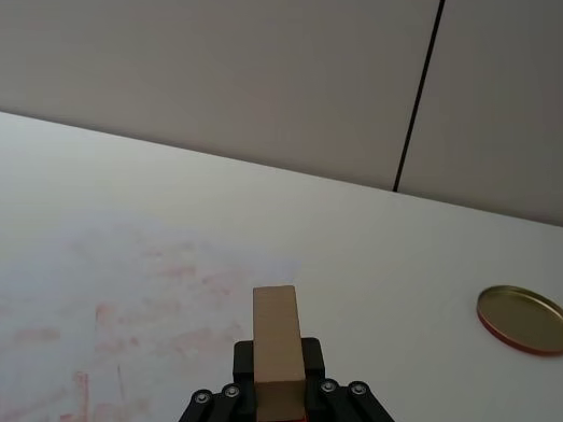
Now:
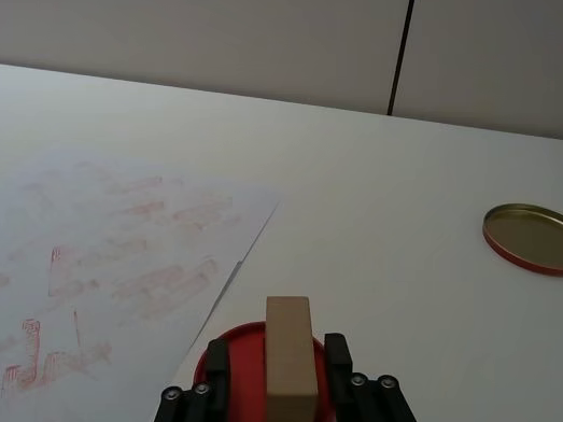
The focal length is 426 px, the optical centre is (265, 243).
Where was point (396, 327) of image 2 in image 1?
[399, 397]
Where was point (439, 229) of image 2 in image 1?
[438, 306]
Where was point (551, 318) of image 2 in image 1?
[535, 395]
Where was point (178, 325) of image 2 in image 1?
[208, 384]
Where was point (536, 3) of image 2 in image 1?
[525, 111]
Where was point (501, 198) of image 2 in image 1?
[494, 279]
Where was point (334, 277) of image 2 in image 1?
[345, 346]
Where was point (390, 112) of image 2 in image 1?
[396, 188]
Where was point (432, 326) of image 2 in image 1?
[430, 397]
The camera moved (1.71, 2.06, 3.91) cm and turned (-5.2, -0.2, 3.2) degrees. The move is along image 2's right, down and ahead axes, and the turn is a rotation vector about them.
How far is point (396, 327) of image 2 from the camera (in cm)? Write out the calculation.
Match in image 1: (399, 397)
Lens distortion: small
Without the rotation = (399, 397) rotated by (5.2, 0.2, -3.2) degrees = (404, 347)
Parallax in y = 347 − 327 = 20 px
Pixels from centre = 347 − 243 = 104 px
Depth = (focal length × move down − pixels from centre × move ahead) ÷ parallax = (426 × 2.06 − 104 × 3.91) ÷ 20 = (877.56 − 406.64) ÷ 20 = 470.92 ÷ 20 = 23.5 cm
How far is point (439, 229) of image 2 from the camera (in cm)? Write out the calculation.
Match in image 1: (438, 306)
Lens distortion: small
Without the rotation = (438, 306) rotated by (5.2, 0.2, -3.2) degrees = (440, 257)
Parallax in y = 257 − 229 = 28 px
Pixels from centre = 257 − 243 = 14 px
Depth = (focal length × move down − pixels from centre × move ahead) ÷ parallax = (426 × 2.06 − 14 × 3.91) ÷ 28 = (877.56 − 54.74) ÷ 28 = 822.82 ÷ 28 = 29.4 cm
